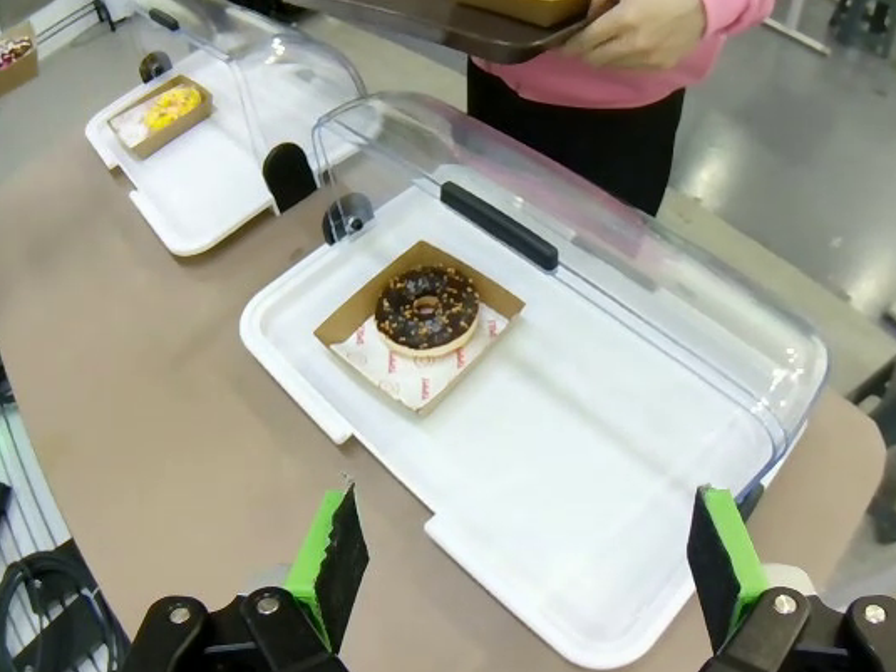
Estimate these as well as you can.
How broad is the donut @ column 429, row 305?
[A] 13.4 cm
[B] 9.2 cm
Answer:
[B] 9.2 cm
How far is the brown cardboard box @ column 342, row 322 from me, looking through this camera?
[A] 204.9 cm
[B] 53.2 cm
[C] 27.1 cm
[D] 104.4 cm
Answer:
[B] 53.2 cm
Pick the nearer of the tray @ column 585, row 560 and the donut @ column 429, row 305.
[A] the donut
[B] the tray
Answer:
[B] the tray
